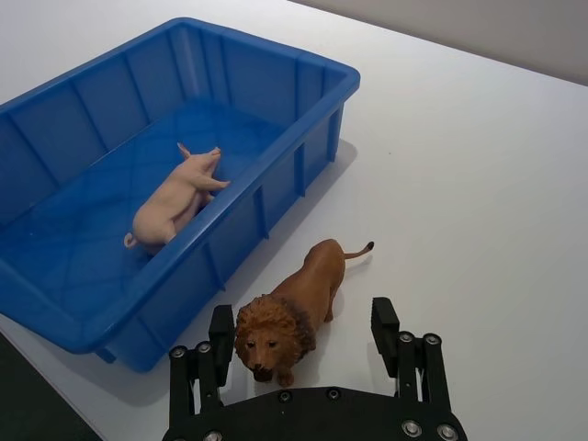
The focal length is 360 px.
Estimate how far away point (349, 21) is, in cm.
46.3
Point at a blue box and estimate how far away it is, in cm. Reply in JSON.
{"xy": [266, 204], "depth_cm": 22.8}
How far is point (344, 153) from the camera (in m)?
0.308
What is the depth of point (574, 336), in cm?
21.0
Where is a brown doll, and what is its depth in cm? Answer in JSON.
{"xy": [299, 298], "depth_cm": 16.5}
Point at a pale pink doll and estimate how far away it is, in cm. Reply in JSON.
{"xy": [176, 197], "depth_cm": 23.4}
